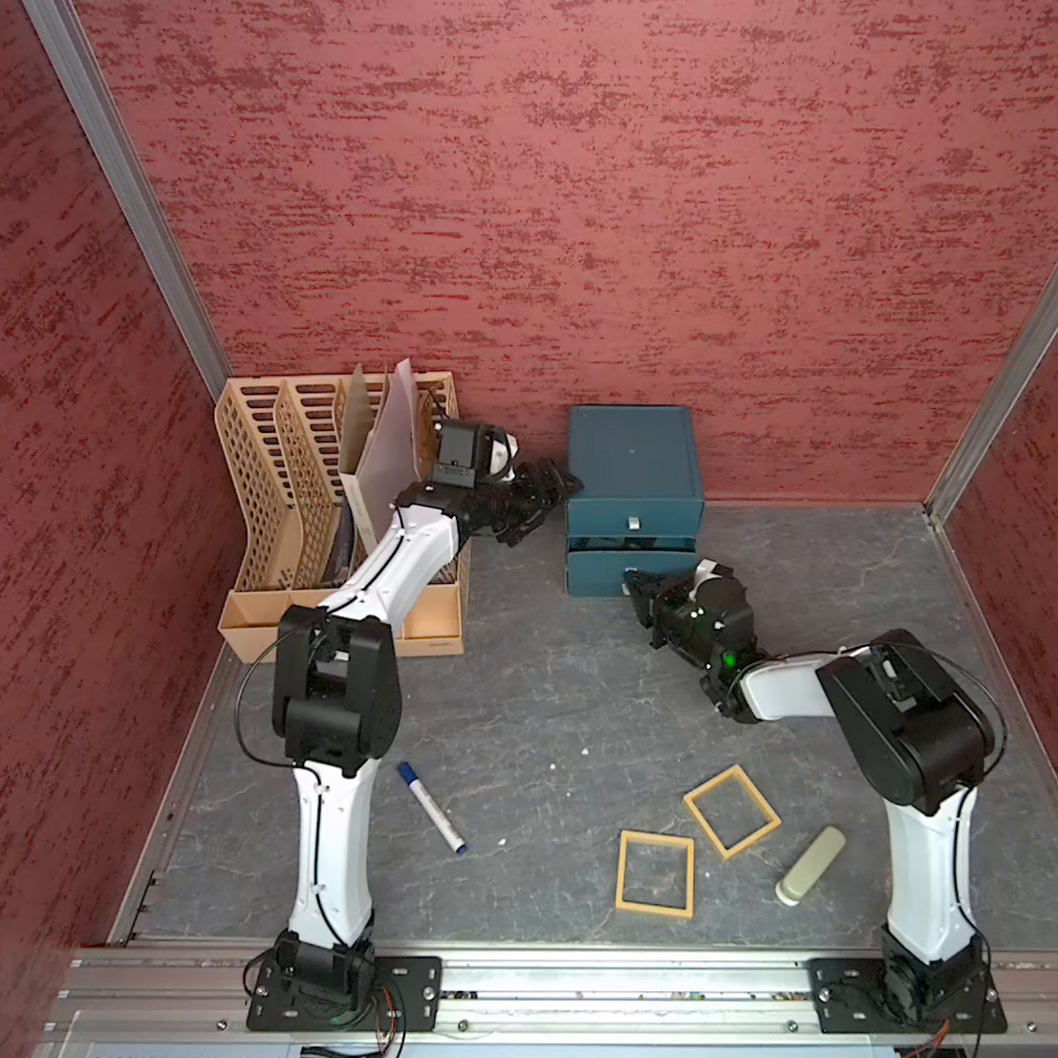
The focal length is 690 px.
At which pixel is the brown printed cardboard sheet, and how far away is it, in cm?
(359, 407), 98.6 cm
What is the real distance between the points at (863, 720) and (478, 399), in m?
0.769
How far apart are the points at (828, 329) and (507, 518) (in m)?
0.548
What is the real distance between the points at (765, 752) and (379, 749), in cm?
55.8
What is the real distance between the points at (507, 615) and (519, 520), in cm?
24.9
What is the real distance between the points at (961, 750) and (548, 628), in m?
0.626
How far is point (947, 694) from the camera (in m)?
0.577
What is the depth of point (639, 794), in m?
0.904
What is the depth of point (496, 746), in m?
0.945
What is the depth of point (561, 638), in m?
1.059
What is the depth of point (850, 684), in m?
0.575
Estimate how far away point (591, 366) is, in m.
1.052
